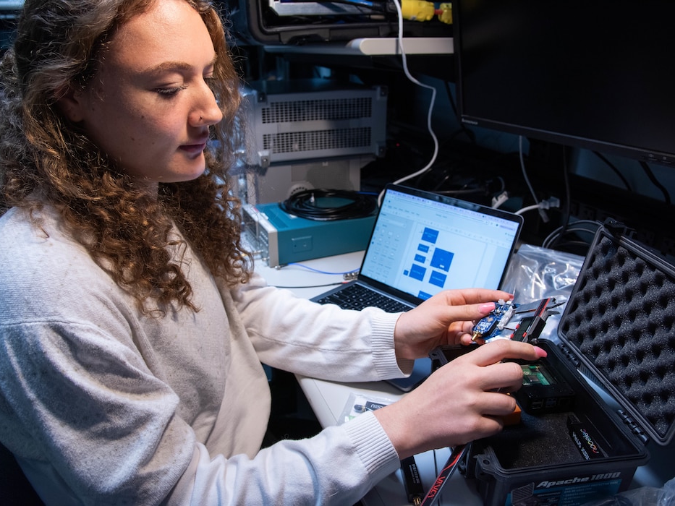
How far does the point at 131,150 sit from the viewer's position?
0.68m

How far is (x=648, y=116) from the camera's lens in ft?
2.85

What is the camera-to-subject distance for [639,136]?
0.90 meters

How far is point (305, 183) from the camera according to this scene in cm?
167

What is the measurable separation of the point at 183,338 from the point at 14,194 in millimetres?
306

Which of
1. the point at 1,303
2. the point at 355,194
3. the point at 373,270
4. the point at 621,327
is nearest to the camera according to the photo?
the point at 1,303

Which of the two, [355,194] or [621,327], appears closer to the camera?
[621,327]

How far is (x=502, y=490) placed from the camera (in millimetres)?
601

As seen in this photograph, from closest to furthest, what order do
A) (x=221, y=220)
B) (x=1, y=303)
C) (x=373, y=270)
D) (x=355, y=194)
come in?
(x=1, y=303)
(x=221, y=220)
(x=373, y=270)
(x=355, y=194)

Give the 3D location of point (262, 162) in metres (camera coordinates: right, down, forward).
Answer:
(-0.24, -0.29, 1.55)

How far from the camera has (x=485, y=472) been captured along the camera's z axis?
61cm

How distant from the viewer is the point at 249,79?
7.01 feet

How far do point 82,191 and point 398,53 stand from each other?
0.86 meters

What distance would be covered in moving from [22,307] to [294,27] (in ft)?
3.23

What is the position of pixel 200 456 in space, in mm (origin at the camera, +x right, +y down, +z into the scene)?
(-185, 276, 668)

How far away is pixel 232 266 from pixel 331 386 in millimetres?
300

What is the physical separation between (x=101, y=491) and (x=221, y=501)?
0.46ft

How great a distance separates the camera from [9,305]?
1.85ft

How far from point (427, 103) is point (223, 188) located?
1.22 m

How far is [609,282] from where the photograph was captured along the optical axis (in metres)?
0.78

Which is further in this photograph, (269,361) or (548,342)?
(269,361)

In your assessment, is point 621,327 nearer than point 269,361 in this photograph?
Yes

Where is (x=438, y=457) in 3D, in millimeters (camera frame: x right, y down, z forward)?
(154, 313, 756)
